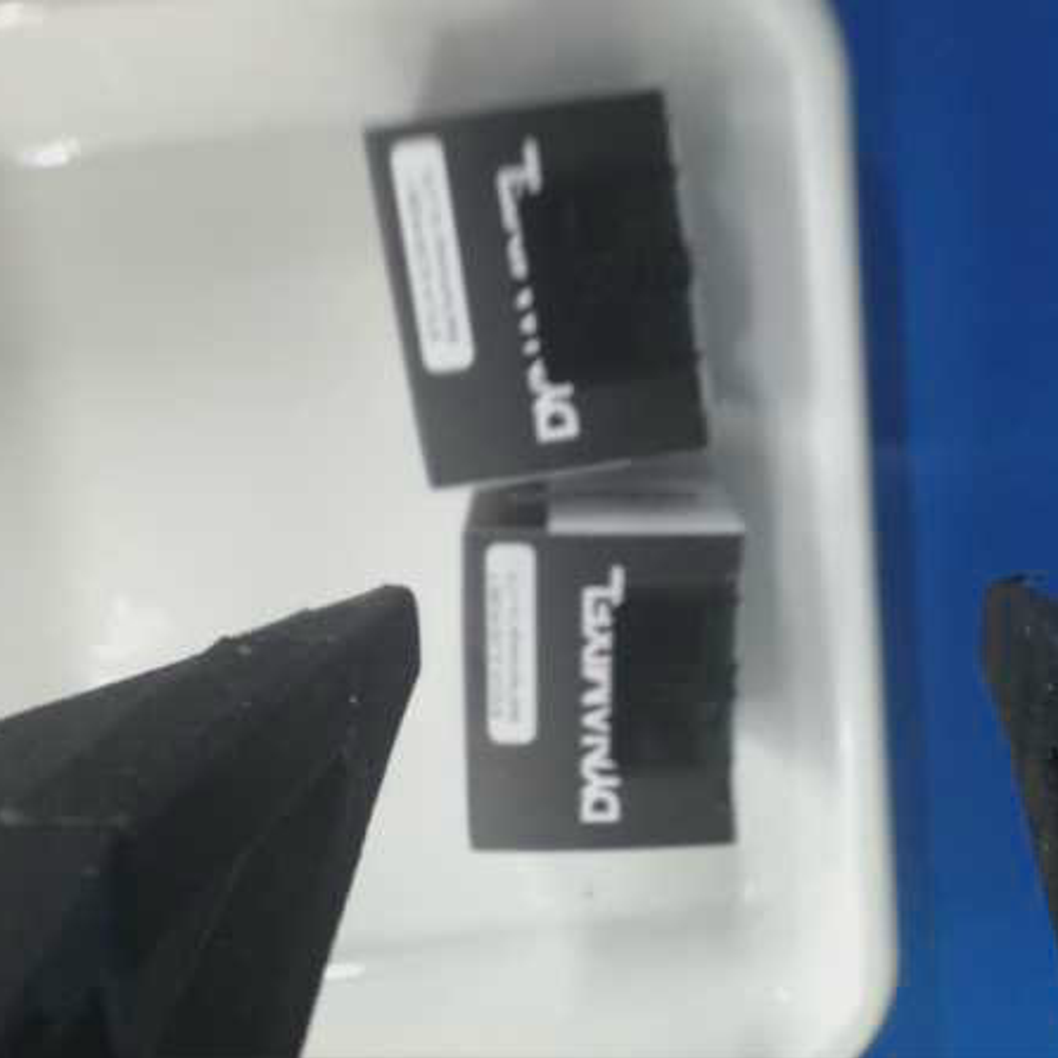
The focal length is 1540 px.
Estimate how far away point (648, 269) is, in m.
0.246
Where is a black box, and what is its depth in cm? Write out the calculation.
Position in the image: (534, 243)
Edges: (514, 112), (570, 469)
Size in the image = sqrt((570 - 514)^2 + (469 - 112)^2) = 361 px
True size: about 5.6 cm
Depth = focal length * true size / size in the image = 1540 * 5.6 / 361 = 23.9 cm
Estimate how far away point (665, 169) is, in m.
0.242
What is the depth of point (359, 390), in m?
0.302
